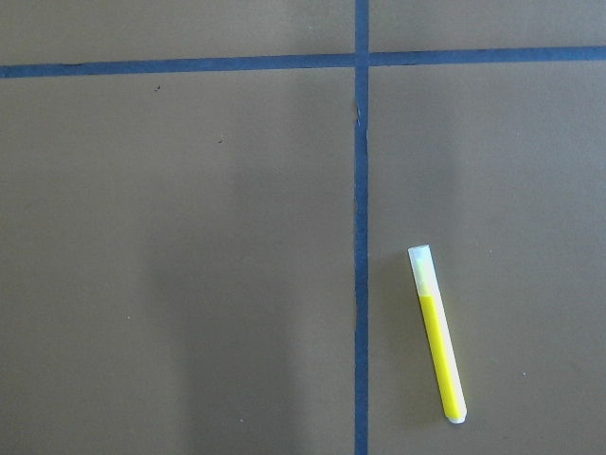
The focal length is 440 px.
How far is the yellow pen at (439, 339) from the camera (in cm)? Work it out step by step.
True size ~ 13.5 cm
Edge pixels: (418, 247), (458, 422)
Size in the image = sqrt((458 - 418)**2 + (422 - 247)**2) = 180 px
Distance = focal length * true size / size in the image = 440 * 13.5 / 180 = 33.0 cm
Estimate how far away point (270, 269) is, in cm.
34.2
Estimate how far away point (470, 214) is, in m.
0.331
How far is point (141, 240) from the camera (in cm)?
34.9
